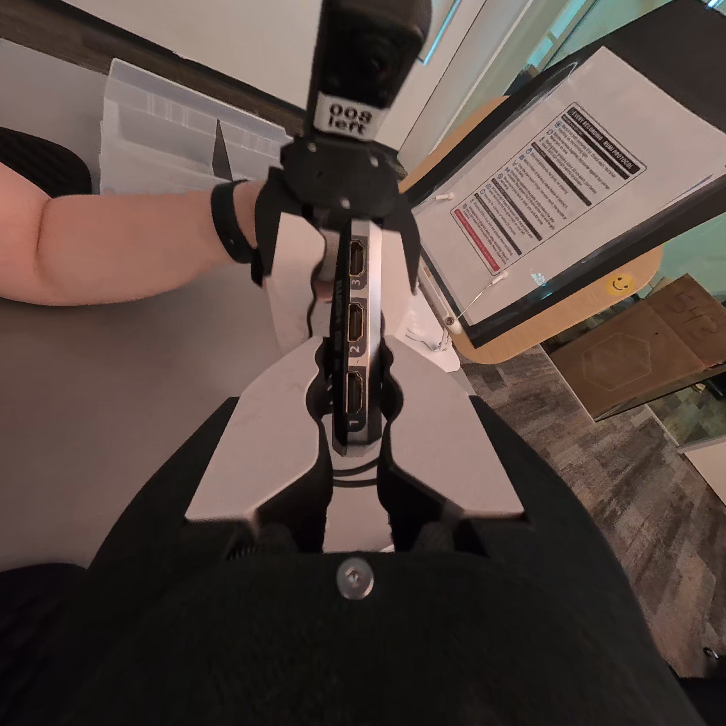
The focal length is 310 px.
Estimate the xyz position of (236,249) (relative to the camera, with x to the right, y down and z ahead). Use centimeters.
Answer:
(-11.3, -10.0, 27.6)

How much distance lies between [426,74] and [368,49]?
3.699 m

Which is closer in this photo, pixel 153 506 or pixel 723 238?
pixel 153 506

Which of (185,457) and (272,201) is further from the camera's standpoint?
(272,201)

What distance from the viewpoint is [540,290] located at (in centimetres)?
38.3

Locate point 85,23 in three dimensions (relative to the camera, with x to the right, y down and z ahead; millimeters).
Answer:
(-1650, -2021, 1825)

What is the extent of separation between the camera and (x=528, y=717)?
0.038 metres

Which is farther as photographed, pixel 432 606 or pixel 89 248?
pixel 89 248

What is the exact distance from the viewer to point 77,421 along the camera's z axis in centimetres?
28.4

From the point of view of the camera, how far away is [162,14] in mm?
1914

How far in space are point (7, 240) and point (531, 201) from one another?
533 mm

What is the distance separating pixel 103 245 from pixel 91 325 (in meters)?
0.108

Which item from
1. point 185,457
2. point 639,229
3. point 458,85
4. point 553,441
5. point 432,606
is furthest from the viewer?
point 458,85

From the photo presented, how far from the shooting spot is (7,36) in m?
1.469

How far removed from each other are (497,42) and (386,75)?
3.512 m

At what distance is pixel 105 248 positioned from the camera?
0.269 meters

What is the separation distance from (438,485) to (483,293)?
398 millimetres

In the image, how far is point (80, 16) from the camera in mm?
1824

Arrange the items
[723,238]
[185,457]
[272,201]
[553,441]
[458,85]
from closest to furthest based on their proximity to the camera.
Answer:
[185,457], [272,201], [553,441], [458,85], [723,238]

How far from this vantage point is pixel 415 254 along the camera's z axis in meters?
0.194

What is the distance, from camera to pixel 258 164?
58.6 cm

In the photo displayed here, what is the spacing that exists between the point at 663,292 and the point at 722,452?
184.3 cm

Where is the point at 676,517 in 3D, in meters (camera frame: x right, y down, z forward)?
(2.215, 1.087, 2.260)
